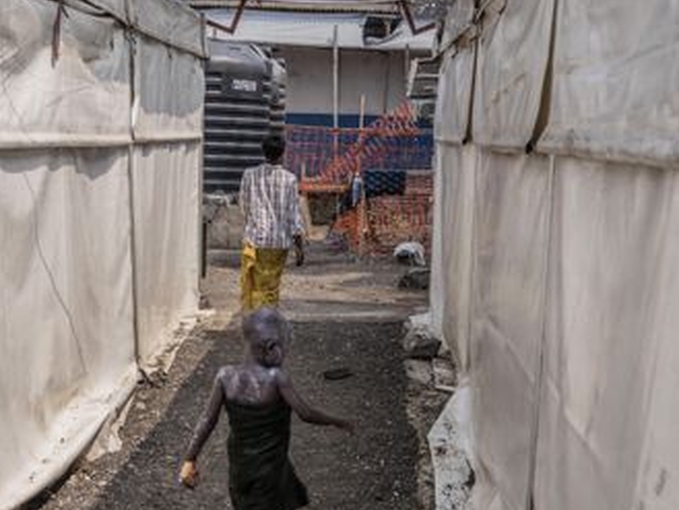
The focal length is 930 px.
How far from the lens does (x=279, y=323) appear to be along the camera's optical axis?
3911 mm

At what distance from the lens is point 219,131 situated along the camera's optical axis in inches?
603

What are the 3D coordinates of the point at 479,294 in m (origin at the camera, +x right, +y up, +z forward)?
(0.88, -0.25, 5.90)

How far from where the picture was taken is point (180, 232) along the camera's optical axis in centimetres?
944

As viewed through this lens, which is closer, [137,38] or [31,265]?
[31,265]

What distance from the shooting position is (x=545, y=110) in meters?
3.90

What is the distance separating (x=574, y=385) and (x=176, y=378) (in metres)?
5.15

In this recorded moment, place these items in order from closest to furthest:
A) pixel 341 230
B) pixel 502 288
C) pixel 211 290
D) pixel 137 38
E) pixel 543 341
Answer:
pixel 543 341 → pixel 502 288 → pixel 137 38 → pixel 211 290 → pixel 341 230

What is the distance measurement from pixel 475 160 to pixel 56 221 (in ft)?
9.63

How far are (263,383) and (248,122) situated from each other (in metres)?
12.0

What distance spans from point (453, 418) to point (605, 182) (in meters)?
3.55

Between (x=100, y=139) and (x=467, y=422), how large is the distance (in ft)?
9.86

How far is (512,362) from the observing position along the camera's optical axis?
14.2ft

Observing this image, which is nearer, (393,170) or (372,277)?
(372,277)

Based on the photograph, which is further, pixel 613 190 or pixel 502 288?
pixel 502 288

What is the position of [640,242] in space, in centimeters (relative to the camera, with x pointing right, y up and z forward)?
(78, 3, 244)

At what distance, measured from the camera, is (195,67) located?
970 centimetres

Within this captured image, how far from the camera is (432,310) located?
936 cm

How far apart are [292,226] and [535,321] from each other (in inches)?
150

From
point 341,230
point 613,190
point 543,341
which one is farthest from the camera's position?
point 341,230

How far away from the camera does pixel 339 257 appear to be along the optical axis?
614 inches

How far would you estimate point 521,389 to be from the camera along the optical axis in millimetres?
4060

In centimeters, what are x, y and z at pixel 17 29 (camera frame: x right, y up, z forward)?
(-160, 111, 457)
